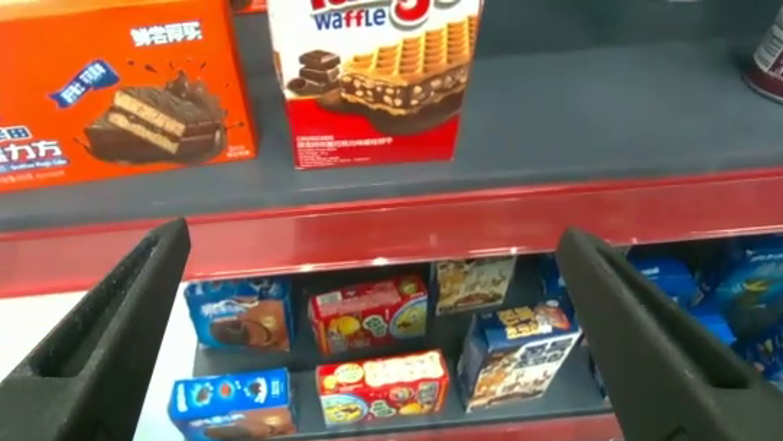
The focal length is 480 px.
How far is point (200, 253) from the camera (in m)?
0.28
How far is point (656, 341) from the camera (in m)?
0.09
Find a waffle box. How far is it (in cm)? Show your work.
Pixel: (371, 55)
Edges: (282, 84), (467, 84)
Span in the image = 467 - 282 = 185 px
Real span ≈ 9.6 cm
Distance from the camera = focal length × real span / span in the image = 480 × 9.6 / 185 = 24.9 cm
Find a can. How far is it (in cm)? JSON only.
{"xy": [770, 77], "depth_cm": 31.9}
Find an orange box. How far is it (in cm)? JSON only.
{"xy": [64, 91], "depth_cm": 24.8}
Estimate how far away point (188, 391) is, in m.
0.55
